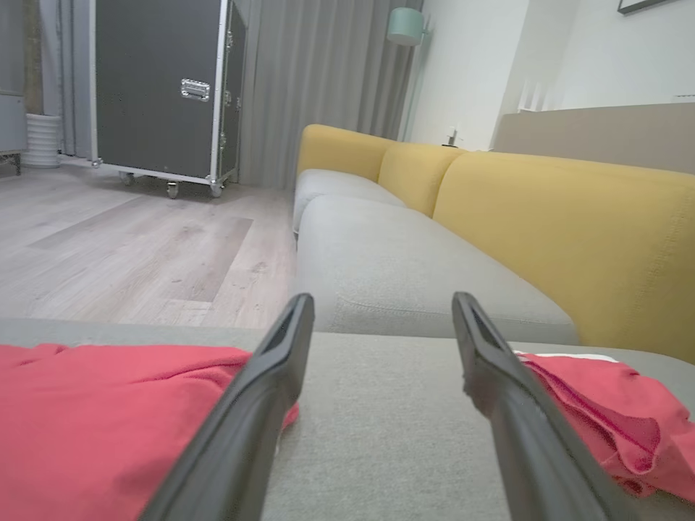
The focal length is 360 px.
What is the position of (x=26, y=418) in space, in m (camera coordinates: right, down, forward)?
(-0.152, 0.075, 0.171)

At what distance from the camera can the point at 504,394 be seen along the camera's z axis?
0.223ft

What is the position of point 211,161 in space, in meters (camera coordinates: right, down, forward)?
(-0.865, -0.634, 2.393)

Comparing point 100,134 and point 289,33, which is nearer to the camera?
point 100,134

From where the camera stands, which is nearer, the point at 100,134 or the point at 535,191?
the point at 535,191

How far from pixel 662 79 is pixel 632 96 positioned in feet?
0.391

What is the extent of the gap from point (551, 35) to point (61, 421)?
7.386 ft

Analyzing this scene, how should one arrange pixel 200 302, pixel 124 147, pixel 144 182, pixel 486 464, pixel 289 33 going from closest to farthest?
pixel 486 464
pixel 200 302
pixel 124 147
pixel 144 182
pixel 289 33

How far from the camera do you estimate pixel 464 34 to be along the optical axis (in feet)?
7.618

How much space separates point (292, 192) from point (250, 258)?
6.290ft

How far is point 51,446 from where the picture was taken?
6.37 inches

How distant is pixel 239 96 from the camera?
2980 millimetres

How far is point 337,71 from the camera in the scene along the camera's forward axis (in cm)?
333.5

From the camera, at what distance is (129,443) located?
0.170m

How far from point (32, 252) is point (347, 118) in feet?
9.022

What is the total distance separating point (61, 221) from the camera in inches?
66.32

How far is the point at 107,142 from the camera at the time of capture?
2.272 m

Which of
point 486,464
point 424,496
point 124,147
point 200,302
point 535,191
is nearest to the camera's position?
point 424,496

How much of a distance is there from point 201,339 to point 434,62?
10.011ft

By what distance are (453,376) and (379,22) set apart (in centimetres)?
369.8

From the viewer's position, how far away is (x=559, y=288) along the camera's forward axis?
2.698ft

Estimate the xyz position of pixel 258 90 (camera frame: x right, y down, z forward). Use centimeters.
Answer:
(-78.8, -151.5, 330.2)

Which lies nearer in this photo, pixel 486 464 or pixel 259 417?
pixel 259 417
